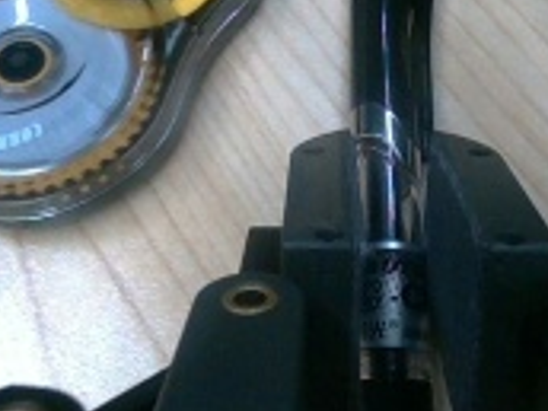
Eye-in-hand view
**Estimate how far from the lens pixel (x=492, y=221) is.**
0.077 metres

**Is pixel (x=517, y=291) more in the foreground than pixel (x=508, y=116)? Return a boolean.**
true

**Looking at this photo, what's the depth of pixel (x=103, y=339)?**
0.109 metres

